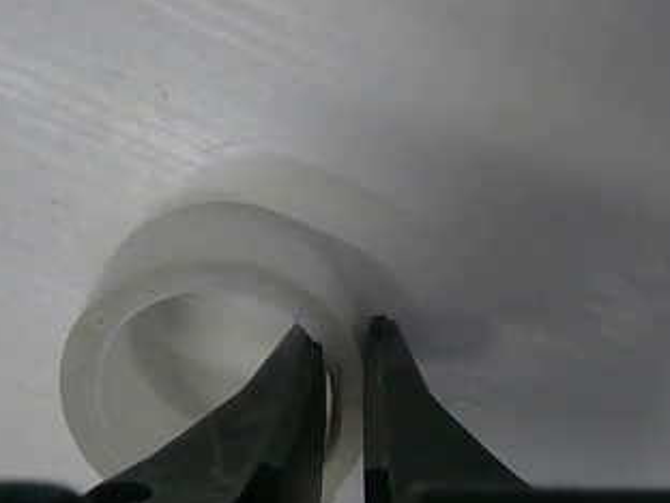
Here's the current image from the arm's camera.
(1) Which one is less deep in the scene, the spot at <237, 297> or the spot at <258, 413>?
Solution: the spot at <258, 413>
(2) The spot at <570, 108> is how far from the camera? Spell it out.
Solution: five inches
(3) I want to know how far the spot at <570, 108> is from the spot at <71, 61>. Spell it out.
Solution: three inches
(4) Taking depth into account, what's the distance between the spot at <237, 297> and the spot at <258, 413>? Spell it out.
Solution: two inches
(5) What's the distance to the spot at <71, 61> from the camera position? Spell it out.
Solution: five inches
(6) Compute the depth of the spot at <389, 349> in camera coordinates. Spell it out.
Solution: five inches
